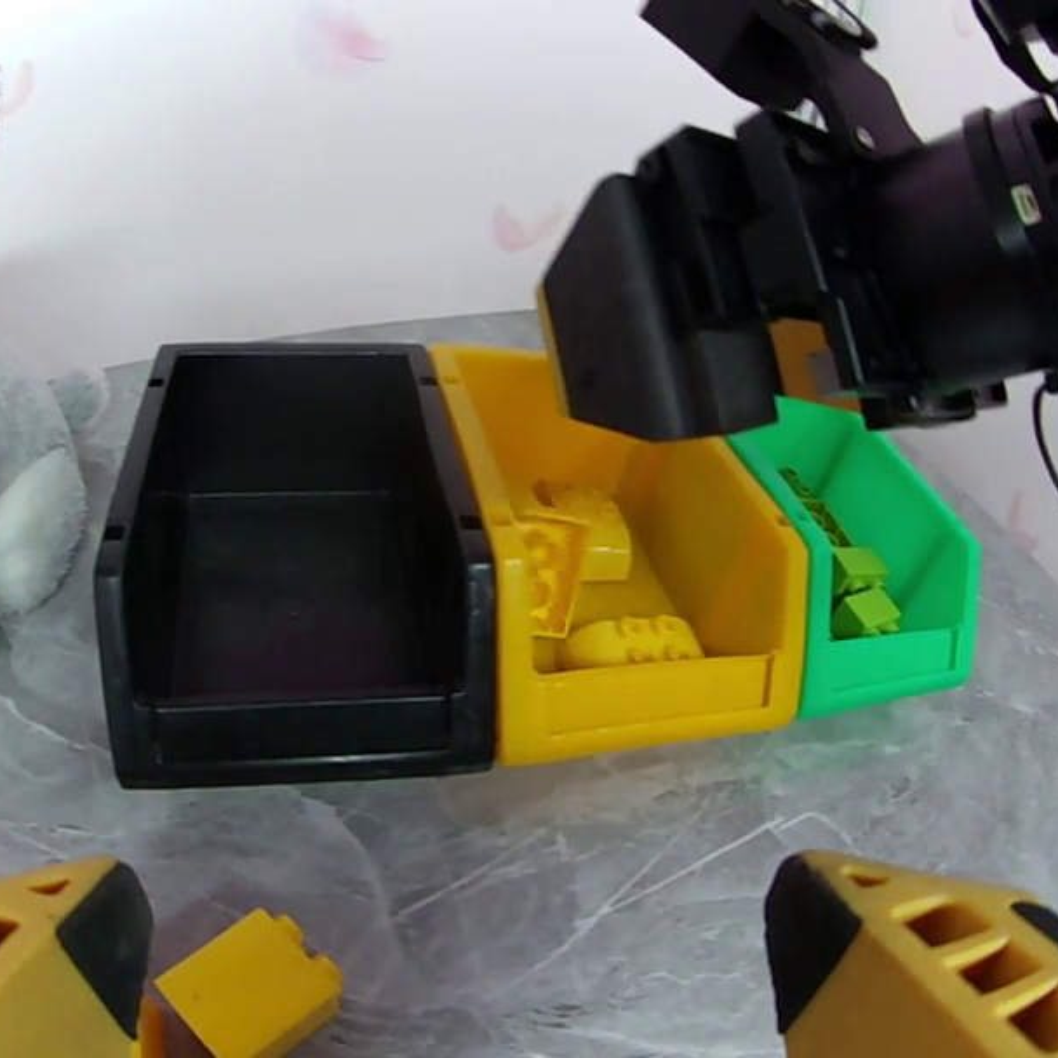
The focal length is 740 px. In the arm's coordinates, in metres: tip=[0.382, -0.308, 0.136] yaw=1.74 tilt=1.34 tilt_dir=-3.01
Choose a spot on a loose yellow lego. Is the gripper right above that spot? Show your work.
Loose yellow lego: at (247, 982)
Where the gripper would land: (399, 1045)
Gap right in the image ≈ -0.042 m
Gap up in the image ≈ 0.009 m
Image right, in the arm's axes = (cos(yaw), sin(yaw)) = (cos(1.74), sin(1.74)) = (-0.168, 0.986)
Image up, in the arm's axes = (-sin(yaw), cos(yaw)) = (-0.986, -0.168)
Move = gap right × image right + gap up × image up = -0.042 × (-0.168, 0.986) + 0.009 × (-0.986, -0.168) = (-0.002, -0.043) m
New position = tip + move = (0.382, -0.308) + (-0.002, -0.043) = (0.380, -0.351) m
Length of the move = √((-0.002)² + (-0.043)²) = 0.043 m
Lined up (within 0.02 m)? 0.043 ≥ 0.02, so no
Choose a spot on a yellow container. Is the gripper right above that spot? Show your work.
Yellow container: at (656, 716)
Where the gripper would land: (399, 1045)
Gap right in the image ≈ 0.080 m
Gap up in the image ≈ 0.105 m
Image right, in the arm's axes = (cos(yaw), sin(yaw)) = (cos(1.74), sin(1.74)) = (-0.168, 0.986)
Image up, in the arm's axes = (-sin(yaw), cos(yaw)) = (-0.986, -0.168)
Move = gap right × image right + gap up × image up = 0.080 × (-0.168, 0.986) + 0.105 × (-0.986, -0.168) = (-0.117, 0.061) m
New position = tip + move = (0.382, -0.308) + (-0.117, 0.061) = (0.265, -0.247) m
Length of the move = √((-0.117)² + 0.061²) = 0.132 m
Lined up (within 0.02 m)? 0.132 ≥ 0.02, so no
